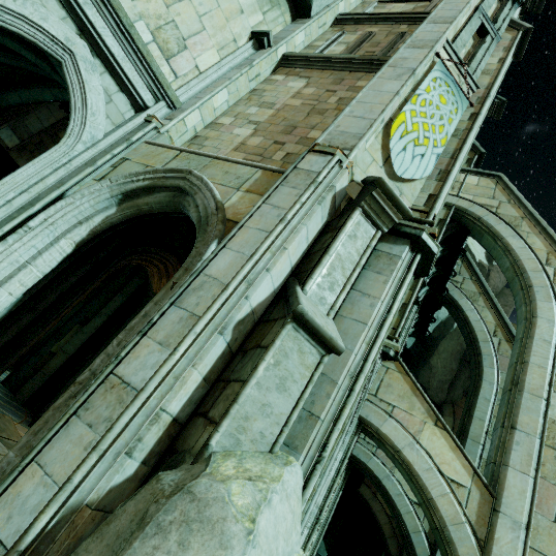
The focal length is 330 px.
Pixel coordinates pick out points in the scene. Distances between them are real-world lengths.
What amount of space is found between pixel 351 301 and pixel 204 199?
2804mm

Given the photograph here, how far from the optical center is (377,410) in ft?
26.1

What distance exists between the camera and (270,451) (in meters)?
3.29

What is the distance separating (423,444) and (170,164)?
7989mm

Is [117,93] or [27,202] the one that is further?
[117,93]

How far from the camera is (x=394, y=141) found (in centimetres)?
632

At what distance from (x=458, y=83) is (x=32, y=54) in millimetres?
11843

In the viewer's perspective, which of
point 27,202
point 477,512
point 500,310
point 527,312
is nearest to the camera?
point 27,202

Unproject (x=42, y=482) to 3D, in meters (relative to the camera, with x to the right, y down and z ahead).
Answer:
(-2.03, 1.76, 2.75)

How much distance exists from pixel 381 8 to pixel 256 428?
47.5 feet

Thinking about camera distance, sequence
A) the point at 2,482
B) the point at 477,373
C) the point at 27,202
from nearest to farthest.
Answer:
the point at 2,482, the point at 27,202, the point at 477,373

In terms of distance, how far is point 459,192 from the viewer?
41.0ft

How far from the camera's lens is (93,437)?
116 inches

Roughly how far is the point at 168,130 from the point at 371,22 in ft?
27.4

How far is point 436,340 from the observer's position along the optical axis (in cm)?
1805

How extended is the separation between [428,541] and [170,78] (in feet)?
46.6

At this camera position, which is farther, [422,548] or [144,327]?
[422,548]

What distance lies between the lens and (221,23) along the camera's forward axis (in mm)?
8746

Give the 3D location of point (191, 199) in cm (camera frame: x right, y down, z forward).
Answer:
(-147, -131, 565)

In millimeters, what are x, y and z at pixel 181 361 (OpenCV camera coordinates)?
(-1012, 875, 3405)

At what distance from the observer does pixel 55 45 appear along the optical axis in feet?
20.4

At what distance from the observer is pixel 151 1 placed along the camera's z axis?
291 inches

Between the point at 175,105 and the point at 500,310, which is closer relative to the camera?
the point at 175,105
